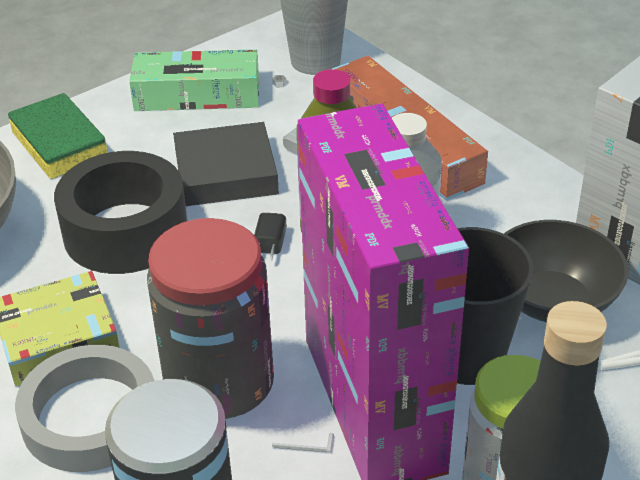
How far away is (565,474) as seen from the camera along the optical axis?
2.072 feet

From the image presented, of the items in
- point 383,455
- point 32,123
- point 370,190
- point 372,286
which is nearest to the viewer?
point 372,286

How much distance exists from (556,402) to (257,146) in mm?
512

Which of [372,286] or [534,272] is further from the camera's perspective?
[534,272]

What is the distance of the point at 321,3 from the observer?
1.126m

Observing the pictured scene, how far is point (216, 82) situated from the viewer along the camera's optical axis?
1.127 m

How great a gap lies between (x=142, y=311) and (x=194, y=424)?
0.247 meters

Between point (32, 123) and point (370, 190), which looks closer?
point (370, 190)

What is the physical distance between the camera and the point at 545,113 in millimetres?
2349

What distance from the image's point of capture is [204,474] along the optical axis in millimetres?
698

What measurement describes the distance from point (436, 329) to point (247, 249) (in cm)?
15.5

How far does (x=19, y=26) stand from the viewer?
2.648 metres

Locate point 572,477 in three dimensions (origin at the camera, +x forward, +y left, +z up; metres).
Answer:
(0.633, -0.139, -0.131)

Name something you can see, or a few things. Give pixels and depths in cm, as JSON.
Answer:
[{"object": "hex key", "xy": [307, 448], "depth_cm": 82.2}, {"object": "jar", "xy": [213, 311], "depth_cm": 76.9}]

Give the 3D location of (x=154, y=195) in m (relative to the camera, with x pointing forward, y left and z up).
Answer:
(1.020, 0.147, 0.039)

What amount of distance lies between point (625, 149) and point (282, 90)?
15.93 inches

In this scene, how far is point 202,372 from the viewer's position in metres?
0.806

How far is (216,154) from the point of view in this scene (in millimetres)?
1052
